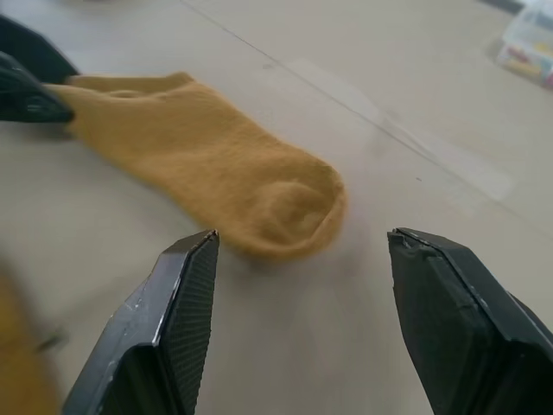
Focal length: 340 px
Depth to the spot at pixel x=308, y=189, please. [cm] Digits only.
16.0

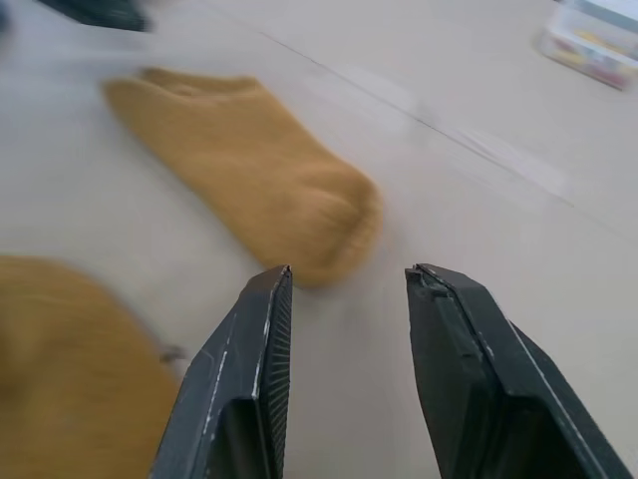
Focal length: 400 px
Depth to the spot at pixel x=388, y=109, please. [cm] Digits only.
26.1

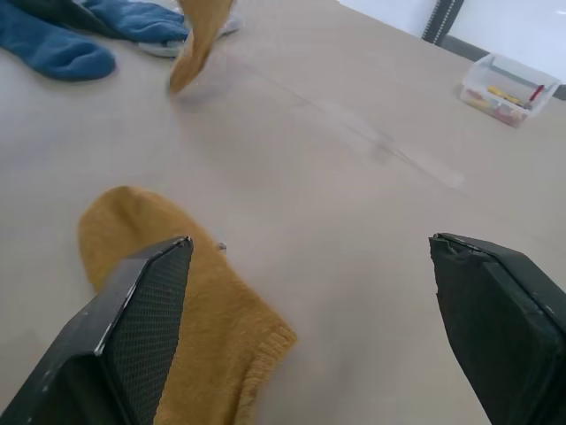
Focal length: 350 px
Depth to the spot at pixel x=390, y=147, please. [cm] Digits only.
35.2

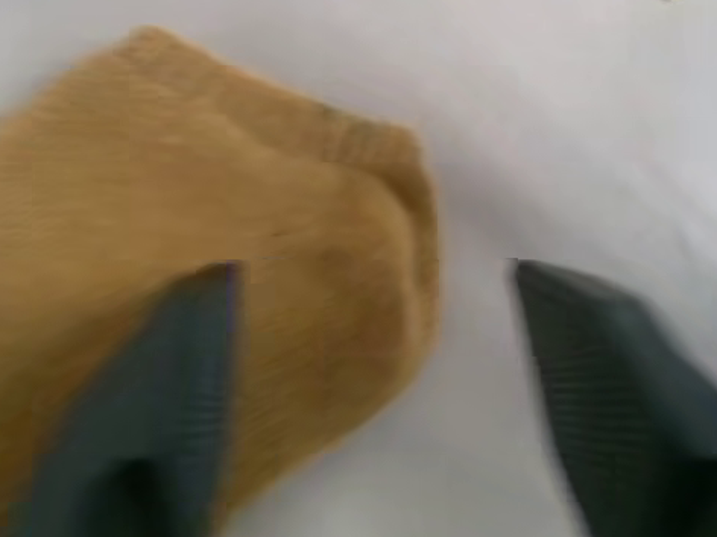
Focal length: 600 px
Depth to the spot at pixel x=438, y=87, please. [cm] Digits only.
17.6

